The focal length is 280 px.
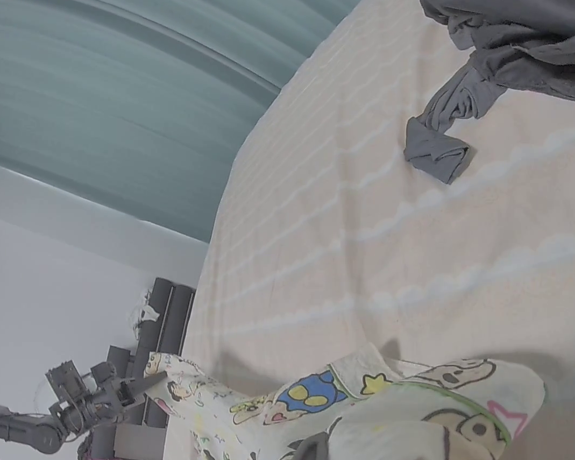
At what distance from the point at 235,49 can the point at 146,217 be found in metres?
1.637

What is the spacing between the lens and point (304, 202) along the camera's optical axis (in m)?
0.457

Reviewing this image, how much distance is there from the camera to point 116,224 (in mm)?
2268

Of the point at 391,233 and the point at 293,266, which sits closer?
the point at 391,233

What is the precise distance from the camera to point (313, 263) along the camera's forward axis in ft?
1.140

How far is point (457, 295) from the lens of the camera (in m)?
0.163

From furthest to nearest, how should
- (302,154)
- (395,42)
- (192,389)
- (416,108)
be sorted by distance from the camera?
1. (302,154)
2. (395,42)
3. (192,389)
4. (416,108)

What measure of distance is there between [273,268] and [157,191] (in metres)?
1.953

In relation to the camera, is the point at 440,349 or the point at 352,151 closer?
the point at 440,349

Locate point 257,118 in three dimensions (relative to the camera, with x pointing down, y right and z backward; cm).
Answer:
(-63.1, -17.5, -157.2)

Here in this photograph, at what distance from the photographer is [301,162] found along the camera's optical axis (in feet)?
1.807

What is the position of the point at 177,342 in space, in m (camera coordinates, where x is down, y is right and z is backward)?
(0.876, -0.914, -2.081)

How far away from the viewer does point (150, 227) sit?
95.25 inches

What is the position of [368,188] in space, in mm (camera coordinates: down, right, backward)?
(-49, 89, -309)

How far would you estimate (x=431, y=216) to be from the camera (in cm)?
21.3

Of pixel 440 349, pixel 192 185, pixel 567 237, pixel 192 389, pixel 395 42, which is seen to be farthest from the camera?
pixel 192 185

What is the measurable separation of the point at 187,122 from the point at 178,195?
0.680m

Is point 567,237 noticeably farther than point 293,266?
No

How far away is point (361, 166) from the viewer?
34.2 centimetres

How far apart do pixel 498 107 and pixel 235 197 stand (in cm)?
90.0

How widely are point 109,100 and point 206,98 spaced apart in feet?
1.947

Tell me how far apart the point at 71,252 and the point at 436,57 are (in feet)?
8.649

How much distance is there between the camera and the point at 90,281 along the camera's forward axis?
80.50 inches
